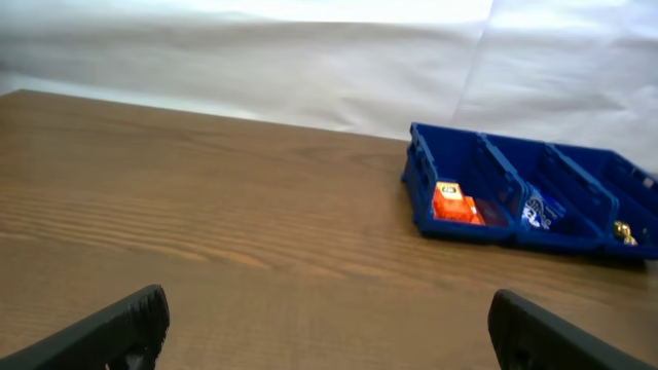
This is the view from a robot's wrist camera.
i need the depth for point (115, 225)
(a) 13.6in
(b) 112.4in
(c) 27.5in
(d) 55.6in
a
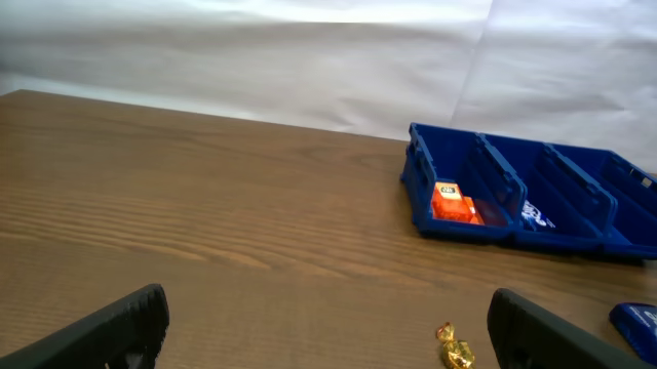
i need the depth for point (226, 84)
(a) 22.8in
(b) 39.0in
a
